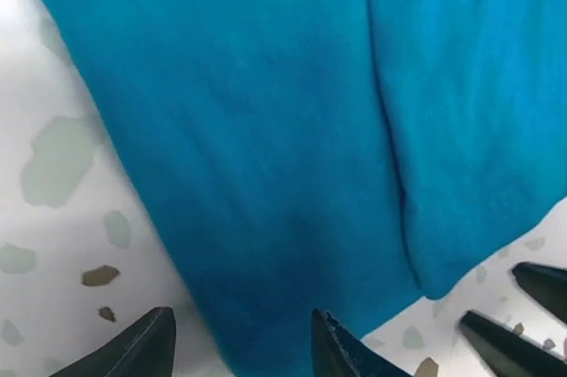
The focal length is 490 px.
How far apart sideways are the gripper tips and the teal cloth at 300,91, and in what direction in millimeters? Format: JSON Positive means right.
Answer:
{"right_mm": 18}
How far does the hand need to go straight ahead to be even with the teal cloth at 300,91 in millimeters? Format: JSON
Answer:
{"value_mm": 50}
